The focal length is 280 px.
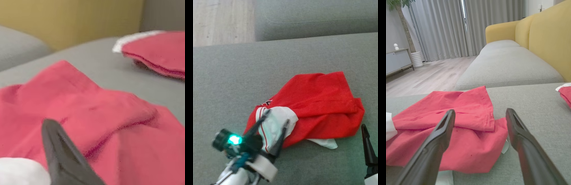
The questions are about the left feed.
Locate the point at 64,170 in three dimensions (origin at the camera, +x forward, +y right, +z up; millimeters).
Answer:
(86, -8, -24)

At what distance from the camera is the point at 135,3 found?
930mm

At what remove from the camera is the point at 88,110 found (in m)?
0.27

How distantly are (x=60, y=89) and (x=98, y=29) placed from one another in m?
0.56

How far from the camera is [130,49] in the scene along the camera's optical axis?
484mm

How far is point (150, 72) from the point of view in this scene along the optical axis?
0.50 meters

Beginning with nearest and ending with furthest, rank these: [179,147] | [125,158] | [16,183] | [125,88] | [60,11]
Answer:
[16,183] < [125,158] < [179,147] < [125,88] < [60,11]

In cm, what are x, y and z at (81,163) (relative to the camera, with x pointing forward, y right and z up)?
(9.1, -0.3, -2.2)

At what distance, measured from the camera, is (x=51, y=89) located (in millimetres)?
311

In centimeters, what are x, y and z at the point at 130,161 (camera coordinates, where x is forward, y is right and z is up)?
(22.7, 2.7, -5.2)

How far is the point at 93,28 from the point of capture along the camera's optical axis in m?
0.83

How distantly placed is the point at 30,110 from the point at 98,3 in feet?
1.91

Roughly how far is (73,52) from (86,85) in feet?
0.93

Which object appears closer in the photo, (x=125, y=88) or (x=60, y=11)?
(x=125, y=88)

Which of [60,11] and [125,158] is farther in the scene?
[60,11]

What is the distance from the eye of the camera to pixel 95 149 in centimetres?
22.3

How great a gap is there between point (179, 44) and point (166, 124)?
0.787ft

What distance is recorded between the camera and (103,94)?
1.027ft

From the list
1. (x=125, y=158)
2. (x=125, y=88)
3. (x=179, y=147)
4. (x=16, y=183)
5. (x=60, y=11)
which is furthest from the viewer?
(x=60, y=11)

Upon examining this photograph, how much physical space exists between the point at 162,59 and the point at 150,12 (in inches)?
21.76

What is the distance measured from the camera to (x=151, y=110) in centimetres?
29.6

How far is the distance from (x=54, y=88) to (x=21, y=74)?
0.594ft

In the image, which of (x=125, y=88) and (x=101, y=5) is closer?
(x=125, y=88)
